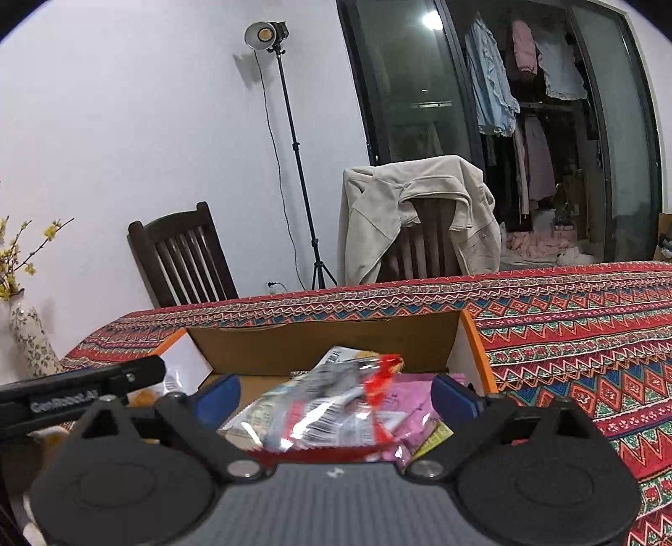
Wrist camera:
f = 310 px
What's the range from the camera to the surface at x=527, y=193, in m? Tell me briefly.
In this image, the depth of the surface at x=527, y=193 is roughly 2.471 metres.
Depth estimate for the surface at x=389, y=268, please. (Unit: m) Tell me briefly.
Looking through the camera, the surface at x=389, y=268 is about 1.120 metres away.
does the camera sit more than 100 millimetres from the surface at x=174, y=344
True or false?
True.
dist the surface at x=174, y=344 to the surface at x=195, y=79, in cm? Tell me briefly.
Measured in 3D, the distance from the surface at x=174, y=344 to the surface at x=195, y=79 is 126.7 centimetres.
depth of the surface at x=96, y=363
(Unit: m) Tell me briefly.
The surface at x=96, y=363 sits 0.458 metres from the camera.
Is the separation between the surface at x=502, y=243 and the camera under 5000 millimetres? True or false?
True.
